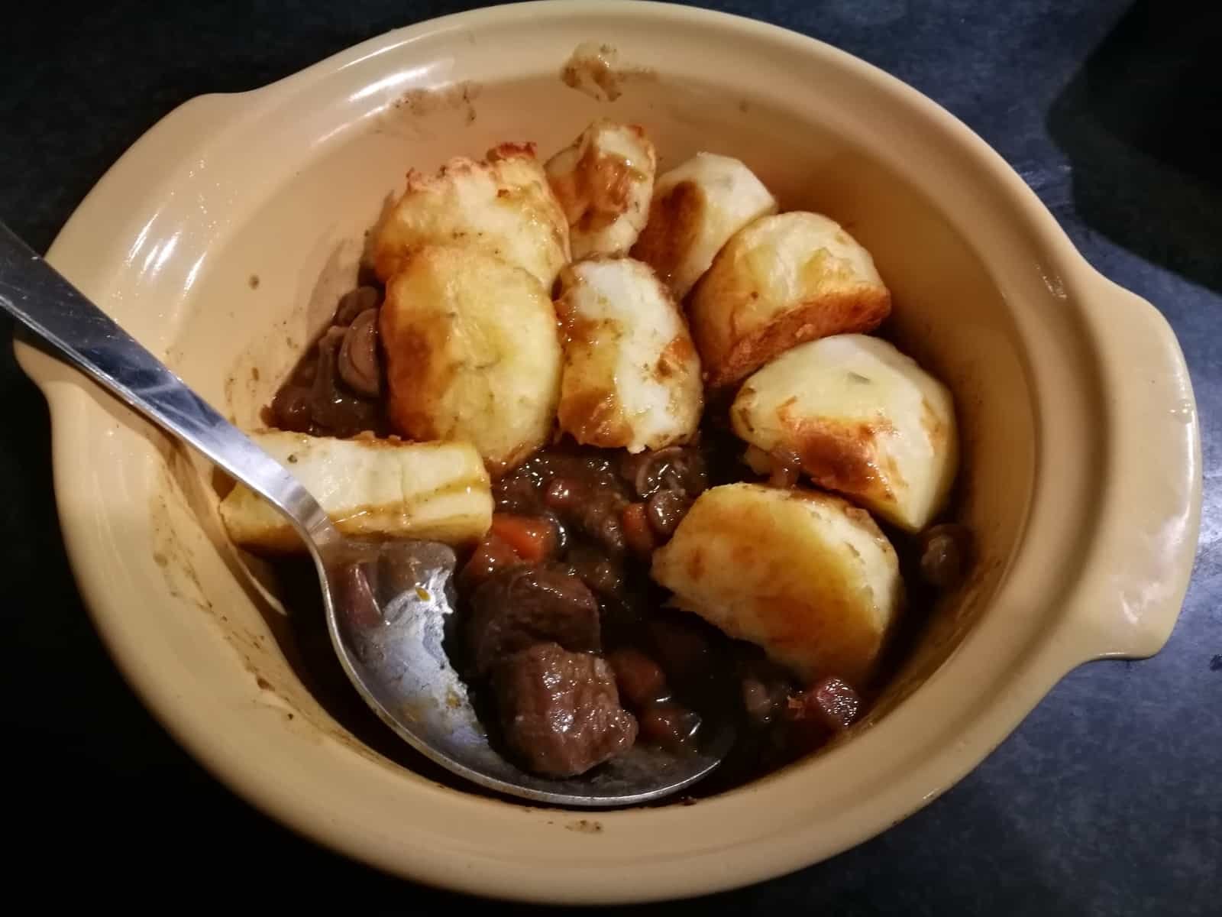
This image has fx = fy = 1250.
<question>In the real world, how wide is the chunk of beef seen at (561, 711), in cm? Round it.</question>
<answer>3 centimeters</answer>
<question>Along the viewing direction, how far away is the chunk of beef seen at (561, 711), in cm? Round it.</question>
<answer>28 centimeters</answer>
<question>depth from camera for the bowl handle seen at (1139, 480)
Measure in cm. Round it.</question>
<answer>26 centimeters</answer>
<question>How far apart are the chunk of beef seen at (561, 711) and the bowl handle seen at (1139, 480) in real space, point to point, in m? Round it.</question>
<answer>0.14 meters</answer>
